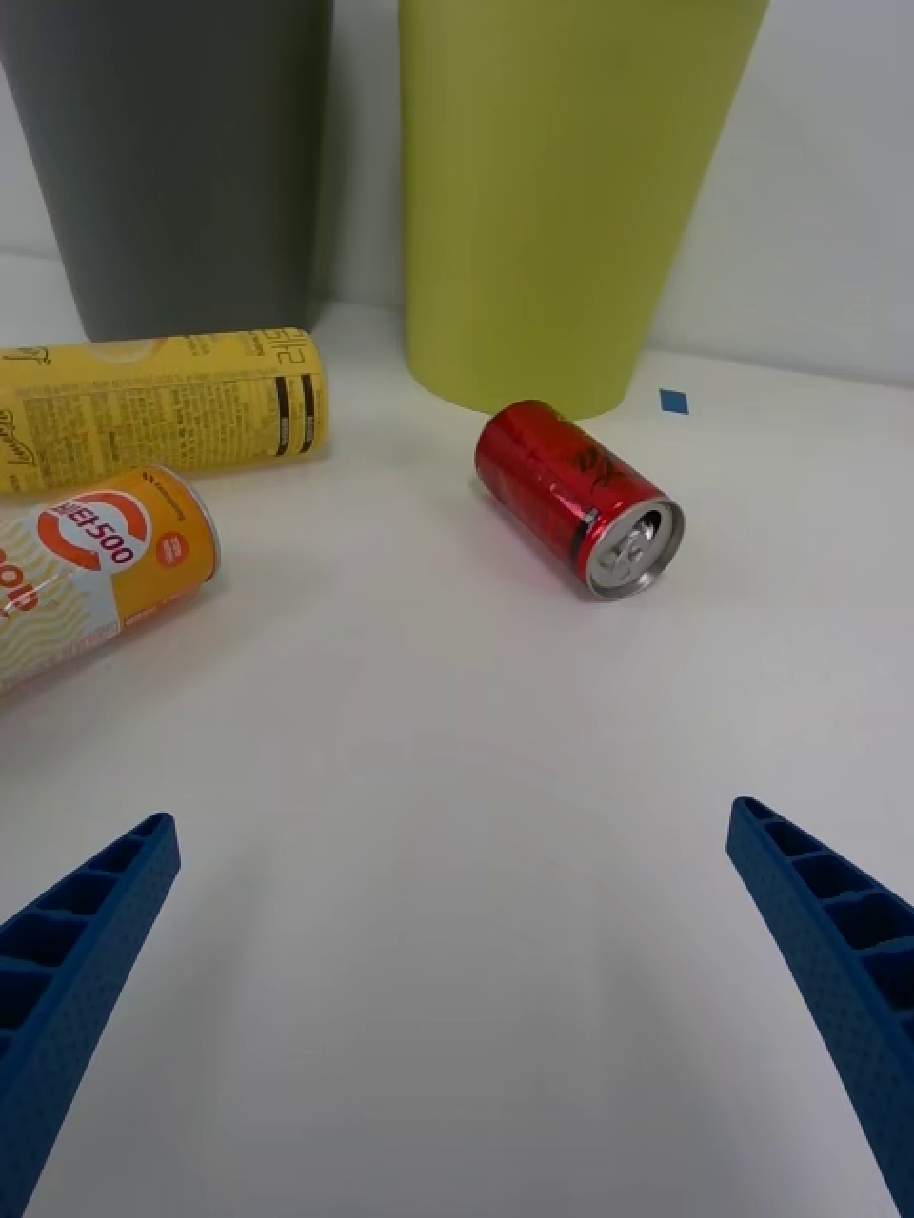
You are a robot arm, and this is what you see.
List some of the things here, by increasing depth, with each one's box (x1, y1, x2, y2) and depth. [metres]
- orange and white can: [0, 466, 219, 693], 0.248 m
- red soda can: [476, 402, 684, 599], 0.312 m
- yellow can: [0, 327, 328, 493], 0.327 m
- lime green bin: [400, 0, 767, 417], 0.366 m
- dark gray bin: [0, 0, 333, 341], 0.395 m

